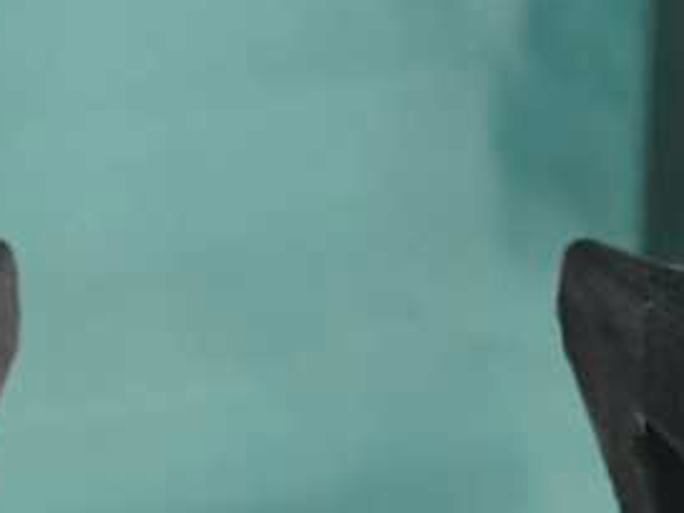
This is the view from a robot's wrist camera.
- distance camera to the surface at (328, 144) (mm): 437
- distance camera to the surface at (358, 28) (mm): 422
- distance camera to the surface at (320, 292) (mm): 459
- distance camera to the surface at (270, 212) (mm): 444
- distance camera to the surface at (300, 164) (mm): 438
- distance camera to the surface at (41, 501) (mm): 481
